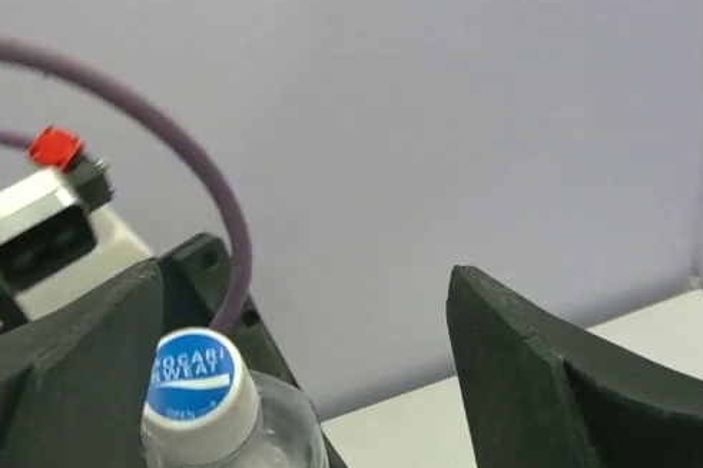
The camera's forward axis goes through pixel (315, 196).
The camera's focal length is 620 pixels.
- State the position of the bottle relative to the fingertips of the gripper as x, y, z values in centimetres, with the camera axes being x forward, y left, z up.
= 2.7, 2.0, -5.1
- x, y, z in centimetres of the blue label relative to the camera (x forward, y left, z up)?
= 16.7, 3.3, -4.7
